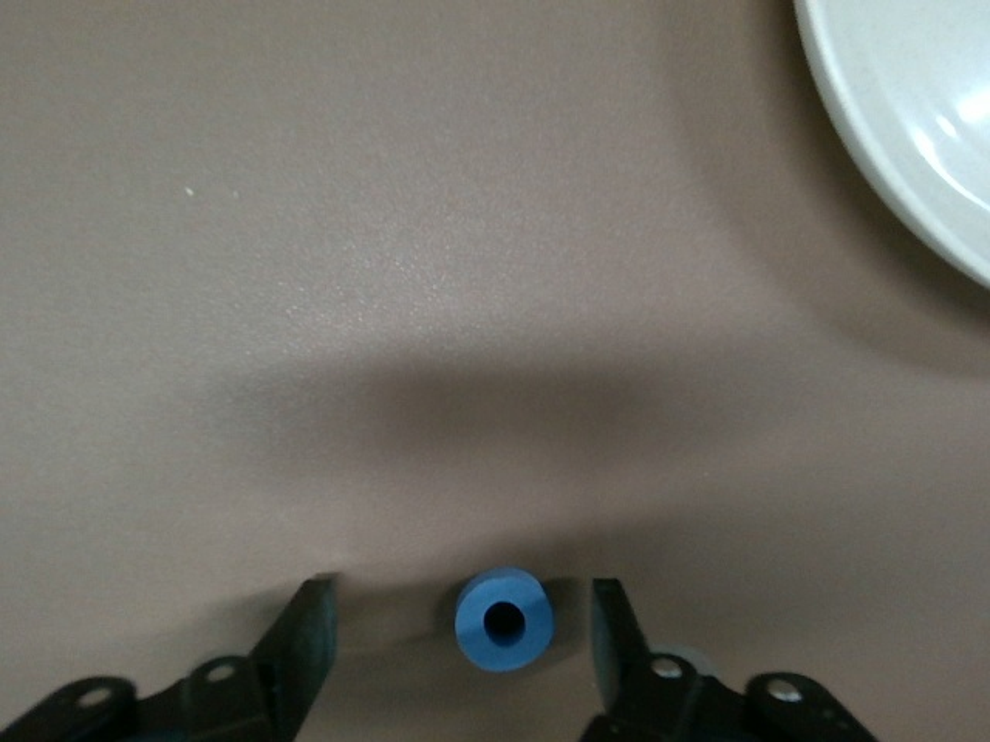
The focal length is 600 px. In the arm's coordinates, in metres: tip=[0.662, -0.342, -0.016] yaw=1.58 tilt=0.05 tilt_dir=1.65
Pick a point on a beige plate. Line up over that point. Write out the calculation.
Beige plate: at (913, 139)
Going straight down, the gripper lands at: (462, 604)
Gap right in the image ~ 0.119 m
Gap up in the image ~ 0.122 m
Image right, in the arm's axes = (cos(yaw), sin(yaw)) = (cos(1.58), sin(1.58)) = (-0.009, 1.000)
Image up, in the arm's axes = (-sin(yaw), cos(yaw)) = (-1.000, -0.009)
Move = gap right * image right + gap up * image up = 0.119 * (-0.009, 1.000) + 0.122 * (-1.000, -0.009) = (-0.123, 0.118) m
Goal = tip + move = (0.662, -0.342) + (-0.123, 0.118) = (0.539, -0.224) m
Length of the move = sqrt((-0.123)**2 + 0.118**2) = 0.170 m
Already lined up (within 0.02 m)? 0.170 >= 0.02, so no
